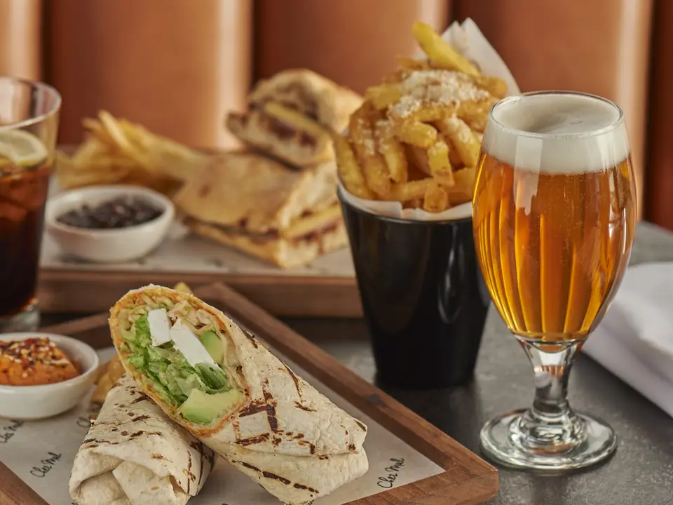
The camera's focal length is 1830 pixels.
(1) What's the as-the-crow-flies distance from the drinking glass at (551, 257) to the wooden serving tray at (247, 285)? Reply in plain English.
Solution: They're about 259 mm apart.
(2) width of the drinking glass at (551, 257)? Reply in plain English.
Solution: I'd say 70 mm.
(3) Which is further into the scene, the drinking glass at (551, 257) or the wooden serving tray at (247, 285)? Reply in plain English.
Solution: It's the wooden serving tray.
